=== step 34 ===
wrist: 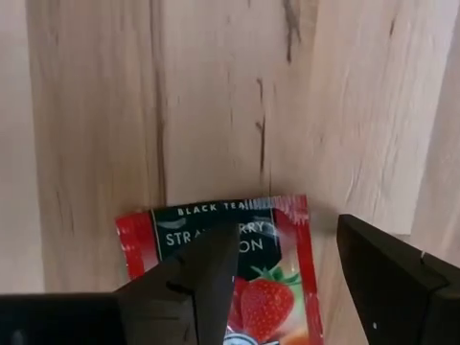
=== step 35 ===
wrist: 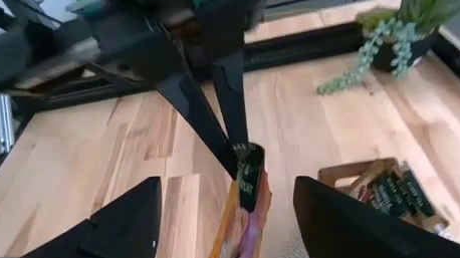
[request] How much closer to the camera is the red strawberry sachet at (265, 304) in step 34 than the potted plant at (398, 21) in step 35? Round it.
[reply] 0.32 metres.
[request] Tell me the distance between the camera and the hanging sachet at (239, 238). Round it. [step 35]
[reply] About 0.12 metres.
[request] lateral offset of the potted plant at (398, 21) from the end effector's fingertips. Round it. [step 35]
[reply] Right 0.25 metres.
